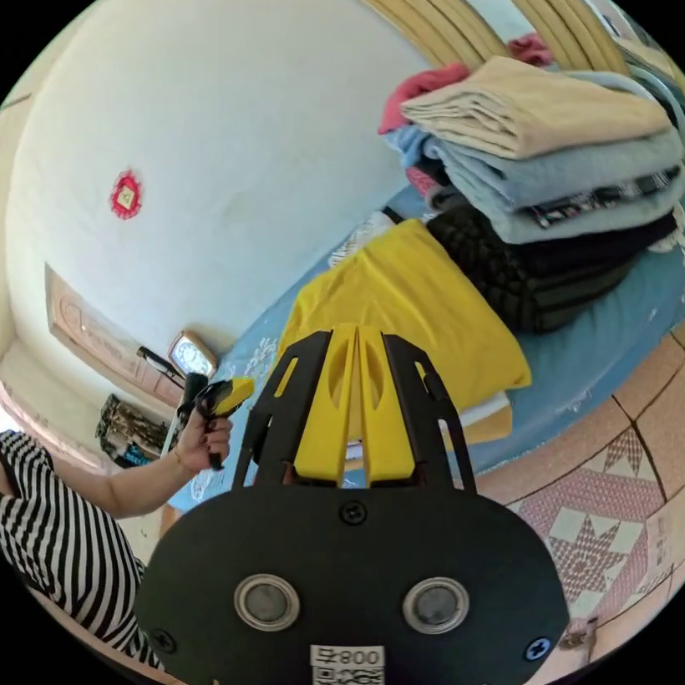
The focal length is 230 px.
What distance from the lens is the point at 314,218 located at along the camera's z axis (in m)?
1.020

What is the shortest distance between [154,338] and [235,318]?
802 mm

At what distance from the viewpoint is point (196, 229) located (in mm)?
1007

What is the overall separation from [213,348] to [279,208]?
3.683 feet

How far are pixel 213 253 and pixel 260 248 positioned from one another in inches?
10.87

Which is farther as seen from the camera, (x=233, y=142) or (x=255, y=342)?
(x=255, y=342)

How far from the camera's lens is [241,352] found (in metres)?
1.321

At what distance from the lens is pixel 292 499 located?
4.8 centimetres

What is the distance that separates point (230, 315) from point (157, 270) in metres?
0.557

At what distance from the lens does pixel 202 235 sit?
103.1 cm

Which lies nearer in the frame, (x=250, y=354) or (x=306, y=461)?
(x=306, y=461)

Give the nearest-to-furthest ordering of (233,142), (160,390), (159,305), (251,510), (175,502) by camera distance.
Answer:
(251,510) → (233,142) → (175,502) → (159,305) → (160,390)

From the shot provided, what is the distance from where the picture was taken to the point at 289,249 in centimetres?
112.9

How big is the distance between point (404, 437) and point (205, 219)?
4.345 ft

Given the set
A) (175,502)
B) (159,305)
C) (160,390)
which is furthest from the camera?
(160,390)

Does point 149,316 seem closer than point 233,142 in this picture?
No

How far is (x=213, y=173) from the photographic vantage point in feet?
2.687

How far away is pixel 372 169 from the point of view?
2.819 feet

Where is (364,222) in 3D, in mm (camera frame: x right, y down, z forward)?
(97, -543, 979)

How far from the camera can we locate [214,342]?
5.070ft

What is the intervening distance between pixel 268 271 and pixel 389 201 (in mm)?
720

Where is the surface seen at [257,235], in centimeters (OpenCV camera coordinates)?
(-43.1, -52.9, 106.5)

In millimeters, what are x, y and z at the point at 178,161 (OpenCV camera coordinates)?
(-794, -838, 744)
